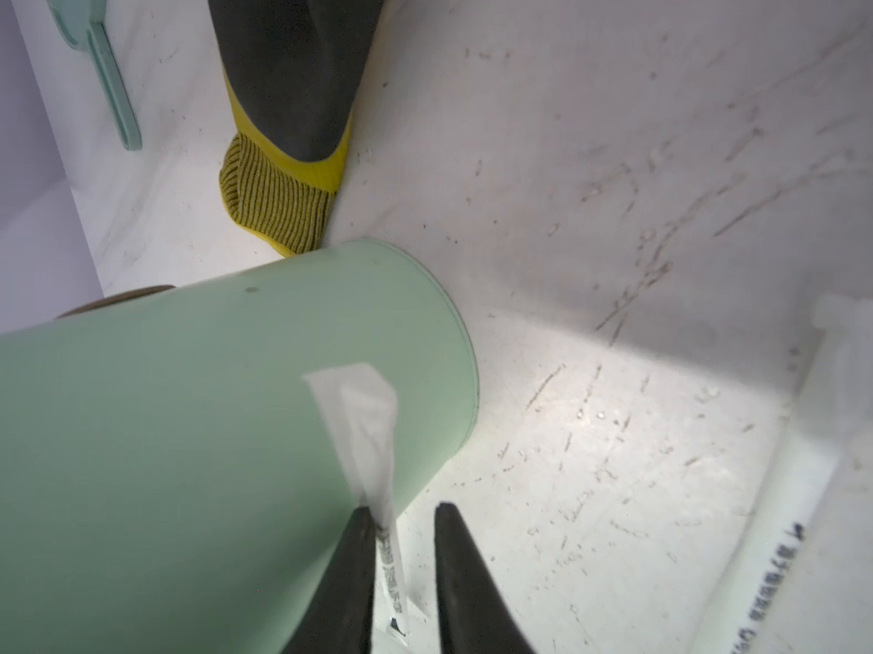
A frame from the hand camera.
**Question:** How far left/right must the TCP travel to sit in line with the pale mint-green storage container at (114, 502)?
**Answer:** 55 mm left, more or less.

